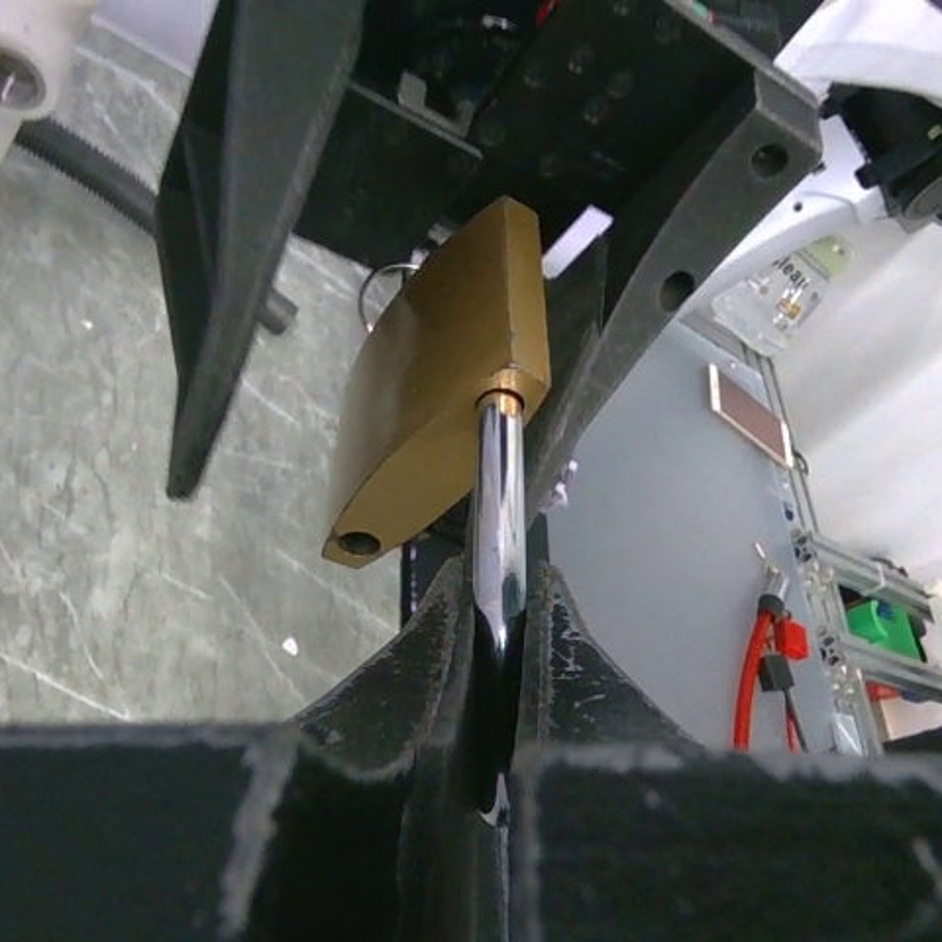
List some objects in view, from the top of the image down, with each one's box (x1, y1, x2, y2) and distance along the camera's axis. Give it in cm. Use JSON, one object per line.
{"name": "smartphone", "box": [708, 365, 793, 467], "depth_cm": 98.9}
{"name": "green box", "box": [848, 601, 922, 659], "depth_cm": 99.2}

